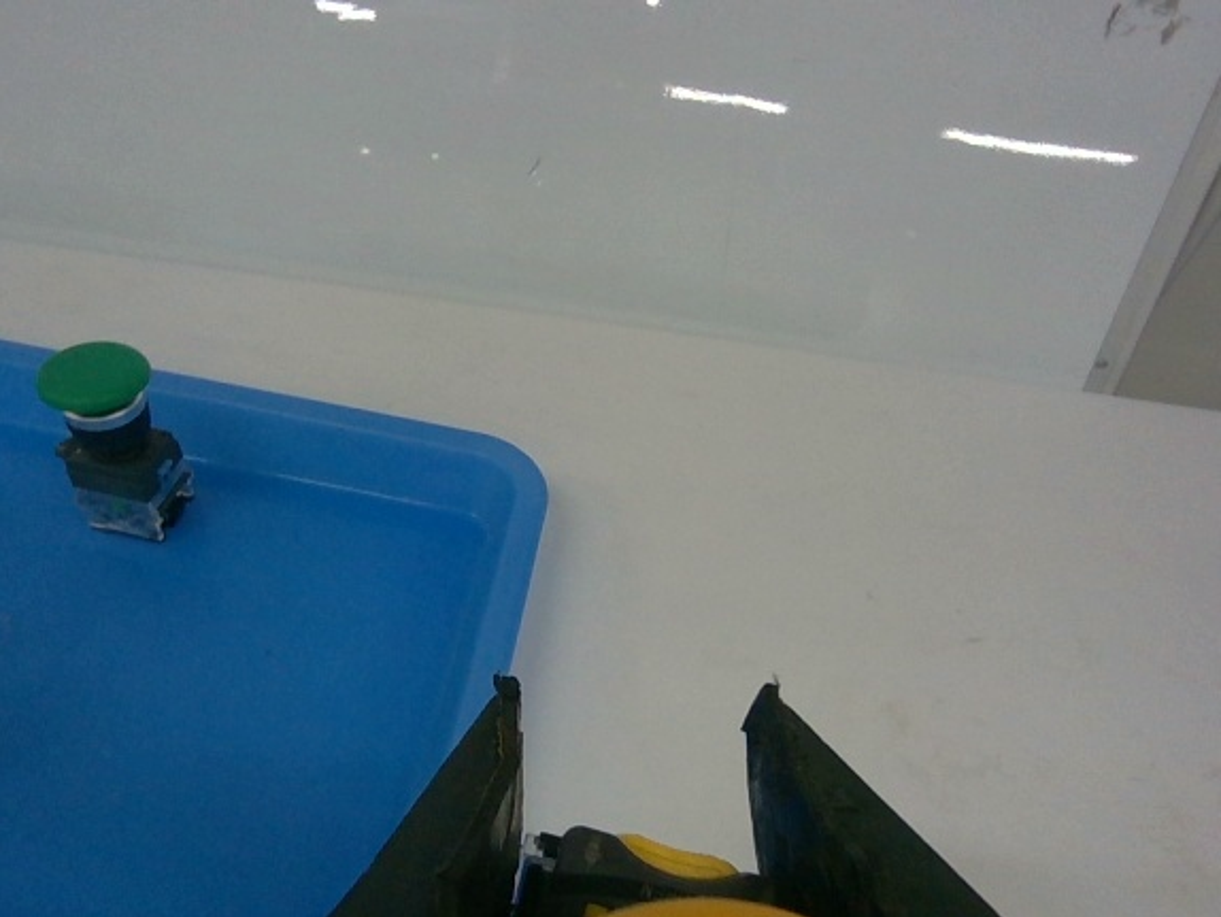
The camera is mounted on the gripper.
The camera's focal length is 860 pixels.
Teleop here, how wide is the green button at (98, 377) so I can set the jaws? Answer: 3.7 centimetres
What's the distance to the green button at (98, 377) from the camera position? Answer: 29.8 centimetres
